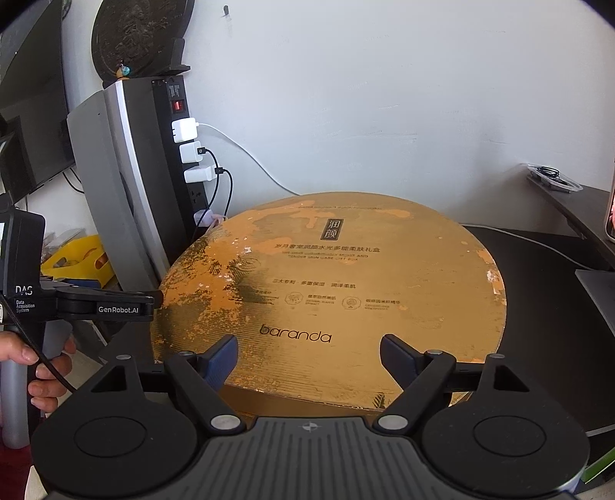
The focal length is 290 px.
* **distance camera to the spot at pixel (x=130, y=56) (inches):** 17.0
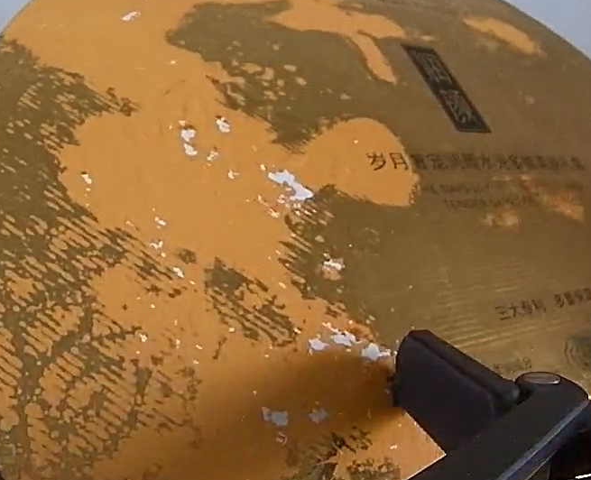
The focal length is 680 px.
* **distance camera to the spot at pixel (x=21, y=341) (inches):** 4.7
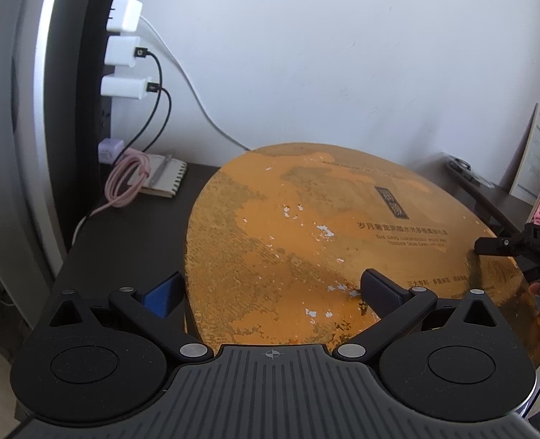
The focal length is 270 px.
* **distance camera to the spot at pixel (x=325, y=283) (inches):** 5.7
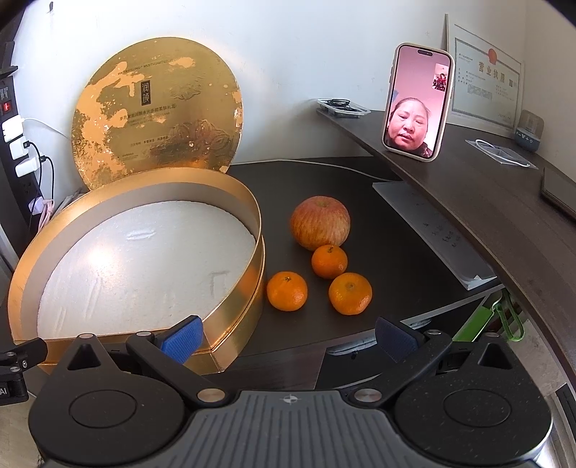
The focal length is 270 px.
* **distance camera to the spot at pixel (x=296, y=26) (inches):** 16.2
